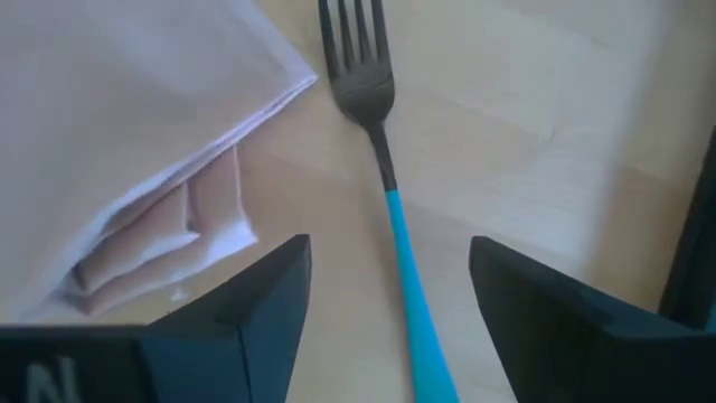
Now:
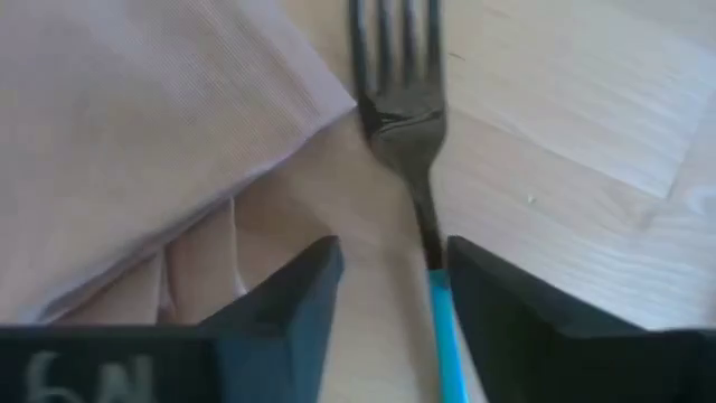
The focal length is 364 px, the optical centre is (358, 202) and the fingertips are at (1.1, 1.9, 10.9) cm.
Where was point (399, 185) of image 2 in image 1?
[363, 135]
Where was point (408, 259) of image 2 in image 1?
[371, 186]
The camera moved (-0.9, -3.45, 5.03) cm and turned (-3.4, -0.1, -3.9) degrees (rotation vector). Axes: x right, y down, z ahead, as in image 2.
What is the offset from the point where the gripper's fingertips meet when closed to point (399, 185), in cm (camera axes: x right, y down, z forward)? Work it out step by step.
In image 1: (363, 135)
Lens distortion: small
Corrected for the turn = (363, 135) rotated by (3.4, 0.1, 3.9) degrees = (369, 113)
Shift in y = 113 - 185 = -72 px
Pixels from centre = 113 - 202 = -89 px
Depth = (focal length × move down - pixels from centre × move ahead) / shift = (364 × (-3.45) - (-89) × 5.03) / (-72) = (-1255.8 - (-447.67)) / (-72) = -808.13 / (-72) = 11.2 cm
Right of the camera = (x - centre x) × depth / focal length = (399 - 358) × 11.2 / 364 = 1.3 cm
Down from the camera = (y - centre y) × depth / focal length = (185 - 202) × 11.2 / 364 = -0.5 cm
Offset = (right, down, depth) - fingertips = (1.3, -0.5, 11.2) - (1.1, 1.9, 10.9) = (0.2, -2.4, 0.3) cm
Would the fingertips close on that exact spot? no
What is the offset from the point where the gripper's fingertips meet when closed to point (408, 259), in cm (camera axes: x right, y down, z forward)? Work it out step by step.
In image 1: (371, 186)
Lens distortion: small
Corrected for the turn = (371, 186) rotated by (3.4, 0.1, 3.9) degrees = (373, 165)
Shift in y = 165 - 259 = -94 px
Pixels from centre = 165 - 202 = -37 px
Depth = (focal length × move down - pixels from centre × move ahead) / shift = (364 × (-3.45) - (-37) × 5.03) / (-94) = (-1255.8 - (-186.11)) / (-94) = -1069.69 / (-94) = 11.4 cm
Right of the camera = (x - centre x) × depth / focal length = (408 - 358) × 11.4 / 364 = 1.6 cm
Down from the camera = (y - centre y) × depth / focal length = (259 - 202) × 11.4 / 364 = 1.8 cm
Offset = (right, down, depth) - fingertips = (1.6, 1.8, 11.4) - (1.1, 1.9, 10.9) = (0.5, -0.1, 0.5) cm
Would the fingertips close on that exact spot? yes
